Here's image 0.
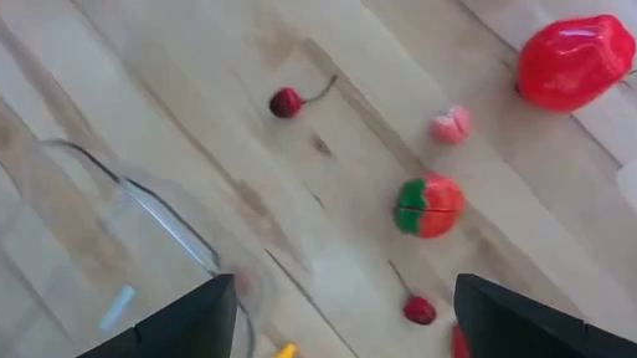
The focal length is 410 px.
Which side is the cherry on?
right
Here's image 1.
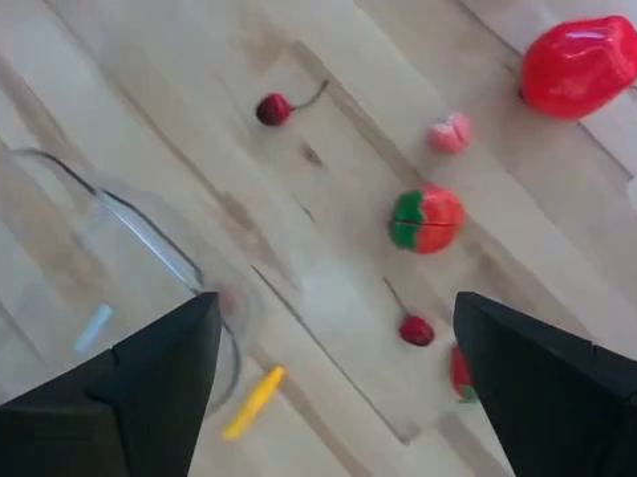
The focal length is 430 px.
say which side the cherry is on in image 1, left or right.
right
